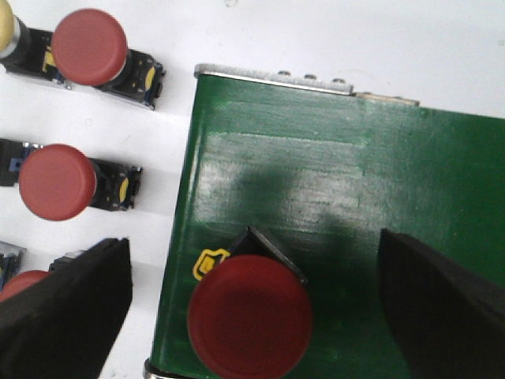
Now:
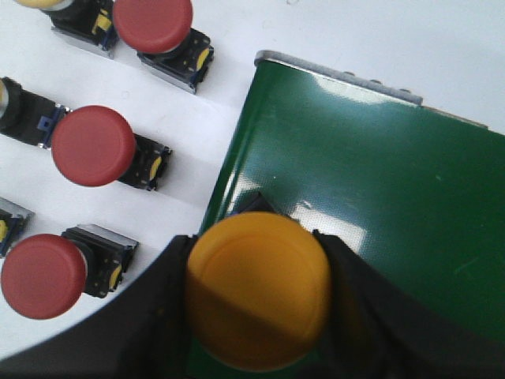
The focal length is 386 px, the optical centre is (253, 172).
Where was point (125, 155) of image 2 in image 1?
[86, 187]
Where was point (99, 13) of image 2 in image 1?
[46, 50]
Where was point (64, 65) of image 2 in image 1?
[27, 104]
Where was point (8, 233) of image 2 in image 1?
[3, 272]
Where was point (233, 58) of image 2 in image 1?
[184, 70]
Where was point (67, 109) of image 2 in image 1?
[36, 146]
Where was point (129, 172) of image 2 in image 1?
[101, 198]
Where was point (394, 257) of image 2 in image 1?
[349, 239]
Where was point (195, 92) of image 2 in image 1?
[153, 108]
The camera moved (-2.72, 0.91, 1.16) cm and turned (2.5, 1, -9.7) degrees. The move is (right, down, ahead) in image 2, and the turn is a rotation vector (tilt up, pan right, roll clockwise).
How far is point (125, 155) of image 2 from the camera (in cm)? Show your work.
Match in image 1: (86, 187)
Lens distortion: small
With the camera's turn undone = (86, 187) rotated by (-2.5, -1, 9.7) degrees = (76, 175)
Disparity in x = 76 - 125 = -49 px
Pixels from centre = 76 - 253 = -177 px
Depth = (focal length × move right - pixels from centre × move ahead) / disparity = (386 × (-2.72) - (-177) × 1.16) / (-49) = (-1049.92 - (-205.32)) / (-49) = -844.6 / (-49) = 17.2 cm
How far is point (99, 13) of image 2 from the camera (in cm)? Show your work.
Match in image 1: (46, 50)
Lens distortion: small
With the camera's turn undone = (46, 50) rotated by (-2.5, -1, 9.7) degrees = (62, 34)
Disparity in x = 62 - 99 = -37 px
Pixels from centre = 62 - 253 = -191 px
Depth = (focal length × move right - pixels from centre × move ahead) / disparity = (386 × (-2.72) - (-191) × 1.16) / (-37) = (-1049.92 - (-221.56)) / (-37) = -828.36 / (-37) = 22.4 cm
